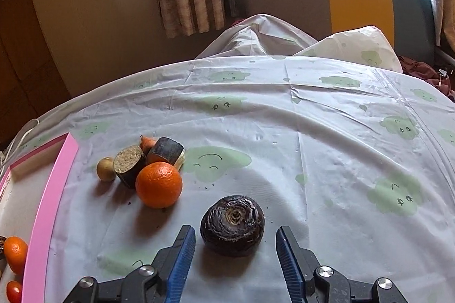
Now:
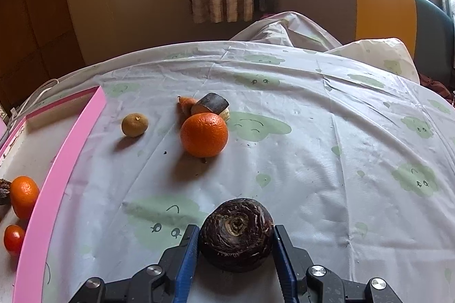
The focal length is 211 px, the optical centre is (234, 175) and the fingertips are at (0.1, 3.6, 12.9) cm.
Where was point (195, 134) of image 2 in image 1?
[147, 188]
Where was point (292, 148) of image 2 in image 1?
[251, 183]
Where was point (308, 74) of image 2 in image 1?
[274, 86]
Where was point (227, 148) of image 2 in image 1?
[184, 194]
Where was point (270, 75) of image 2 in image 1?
[233, 95]
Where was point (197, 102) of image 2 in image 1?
[154, 145]
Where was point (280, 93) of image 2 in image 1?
[242, 116]
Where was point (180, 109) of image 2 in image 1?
[142, 151]
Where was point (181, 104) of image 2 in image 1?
[142, 145]
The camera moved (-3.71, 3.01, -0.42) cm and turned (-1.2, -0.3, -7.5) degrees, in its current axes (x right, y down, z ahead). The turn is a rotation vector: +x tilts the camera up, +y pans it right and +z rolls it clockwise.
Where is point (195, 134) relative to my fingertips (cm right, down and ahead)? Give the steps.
Match in image 1: (147, 188)
Lens distortion: too large to triangulate
Depth ≈ 15.9 cm
Right of the camera = (x − centre x) × depth ÷ focal length = (195 − 234) × 15.9 ÷ 211 = -2.9 cm
Down from the camera = (y − centre y) × depth ÷ focal length = (134 − 175) × 15.9 ÷ 211 = -3.1 cm
Offset = (right, down, depth) − fingertips = (-2.9, -3.1, 15.9) − (0.1, 3.6, 12.9) = (-3.0, -6.7, 3.0) cm
Is that point where the fingertips would close? no
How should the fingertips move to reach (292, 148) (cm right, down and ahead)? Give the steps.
Match in image 1: (251, 183)
Lens distortion: small
Corrected for the turn = (251, 183) rotated by (1.2, 0.3, 7.5) degrees = (251, 181)
Disparity in x = 251 − 292 = -41 px
Pixels from centre = 251 − 234 = 17 px
Depth = (focal length × move right − pixels from centre × move ahead) ÷ disparity = (211 × (-3.71) − 17 × (-0.42)) ÷ (-41) = (-782.81 − (-7.14)) ÷ (-41) = -775.67 ÷ (-41) = 18.9 cm
Right of the camera = (x − centre x) × depth ÷ focal length = (292 − 234) × 18.9 ÷ 211 = 5.2 cm
Down from the camera = (y − centre y) × depth ÷ focal length = (148 − 175) × 18.9 ÷ 211 = -2.4 cm
Offset = (right, down, depth) − fingertips = (5.2, -2.4, 18.9) − (0.1, 3.6, 12.9) = (5.1, -6.0, 6.0) cm
Is that point where the fingertips would close? no
